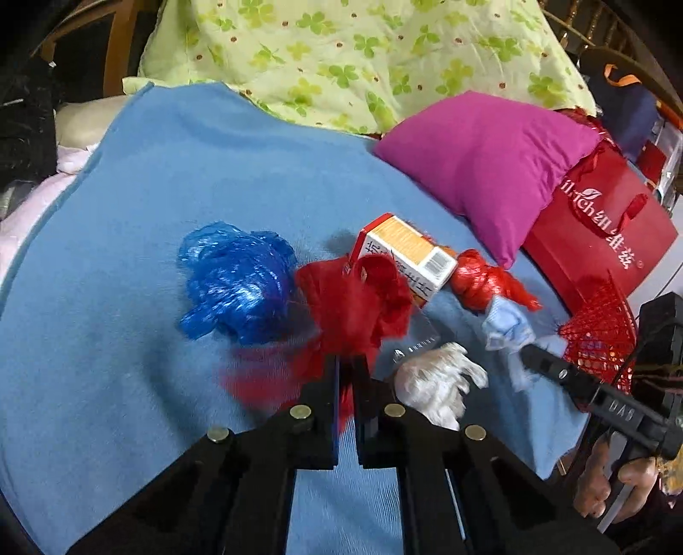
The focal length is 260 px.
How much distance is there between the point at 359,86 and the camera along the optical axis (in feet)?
2.112

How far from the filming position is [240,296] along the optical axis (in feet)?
0.463

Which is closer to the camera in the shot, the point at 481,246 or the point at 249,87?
the point at 481,246

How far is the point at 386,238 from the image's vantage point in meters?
0.213

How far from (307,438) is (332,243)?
217 mm

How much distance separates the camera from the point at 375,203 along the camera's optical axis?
341 mm

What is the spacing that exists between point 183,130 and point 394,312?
1.510 feet

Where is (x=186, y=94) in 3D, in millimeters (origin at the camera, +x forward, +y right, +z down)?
(336, -305, -392)

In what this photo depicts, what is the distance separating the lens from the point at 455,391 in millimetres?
163

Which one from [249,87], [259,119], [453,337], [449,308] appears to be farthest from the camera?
[249,87]

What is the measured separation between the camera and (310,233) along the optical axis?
0.875 feet

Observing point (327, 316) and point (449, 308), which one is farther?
point (449, 308)

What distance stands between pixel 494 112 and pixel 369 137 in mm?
444

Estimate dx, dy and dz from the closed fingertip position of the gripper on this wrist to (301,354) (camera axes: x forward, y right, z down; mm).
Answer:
(45, -27, 8)

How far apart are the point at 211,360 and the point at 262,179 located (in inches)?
9.79

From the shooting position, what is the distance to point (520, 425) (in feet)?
0.617

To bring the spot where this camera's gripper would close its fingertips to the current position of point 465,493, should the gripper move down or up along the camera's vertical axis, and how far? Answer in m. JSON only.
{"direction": "down", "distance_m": 0.019}

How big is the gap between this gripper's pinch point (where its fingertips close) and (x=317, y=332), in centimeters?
6.7

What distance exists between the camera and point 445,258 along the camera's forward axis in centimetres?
21.7

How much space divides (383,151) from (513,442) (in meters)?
0.540

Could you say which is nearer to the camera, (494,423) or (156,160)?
(494,423)

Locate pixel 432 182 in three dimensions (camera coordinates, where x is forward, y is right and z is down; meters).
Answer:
(0.412, 0.162, -0.195)

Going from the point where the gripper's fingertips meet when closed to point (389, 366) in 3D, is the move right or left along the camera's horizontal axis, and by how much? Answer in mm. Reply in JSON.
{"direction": "right", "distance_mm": 32}

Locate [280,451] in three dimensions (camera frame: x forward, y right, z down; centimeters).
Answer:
(6.0, -1.6, 4.3)

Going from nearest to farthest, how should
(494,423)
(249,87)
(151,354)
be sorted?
(151,354)
(494,423)
(249,87)

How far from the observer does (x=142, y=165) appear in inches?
10.53

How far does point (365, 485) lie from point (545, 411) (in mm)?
237
